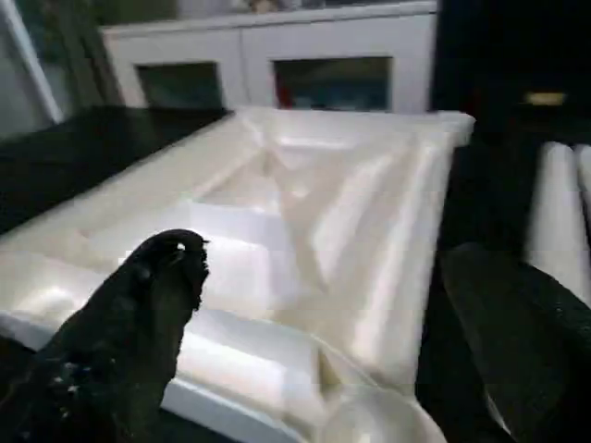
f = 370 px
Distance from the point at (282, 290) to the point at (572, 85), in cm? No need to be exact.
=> 75
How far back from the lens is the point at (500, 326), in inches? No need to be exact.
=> 3
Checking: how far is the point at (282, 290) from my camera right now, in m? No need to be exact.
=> 0.26
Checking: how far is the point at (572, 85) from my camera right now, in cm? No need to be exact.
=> 69
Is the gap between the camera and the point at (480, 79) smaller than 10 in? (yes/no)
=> No.
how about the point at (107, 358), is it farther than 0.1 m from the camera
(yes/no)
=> No.
